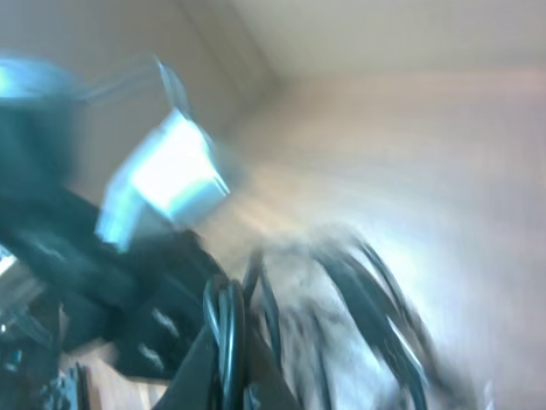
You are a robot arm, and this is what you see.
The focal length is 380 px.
Prompt: closest to cam between the spot at (414, 99) and the spot at (118, 283)?
[A] the spot at (118, 283)
[B] the spot at (414, 99)
Response: [A] the spot at (118, 283)

Prompt: Roughly how far is the spot at (379, 131) from the spot at (186, 171) in the actual scene?
[A] 47.2 centimetres
[B] 78.4 centimetres
Response: [A] 47.2 centimetres

Prompt: Along the viewing direction, how far away is the spot at (455, 77)?
[A] 30.1 centimetres
[B] 110.8 centimetres
[C] 57.7 centimetres
Response: [C] 57.7 centimetres

Prompt: Depth to the spot at (186, 171), please.
[A] 17.2 centimetres
[B] 4.6 centimetres
[C] 2.4 centimetres
[D] 8.9 centimetres
Response: [A] 17.2 centimetres

Prompt: does the spot at (379, 131) sit closer to the lens than the spot at (384, 315) does
[A] No
[B] Yes
Response: [A] No

Prompt: distance from camera to the spot at (180, 78)?
[A] 90.0 centimetres
[B] 57.8 centimetres
[C] 23.8 centimetres
[D] 37.1 centimetres
Response: [A] 90.0 centimetres

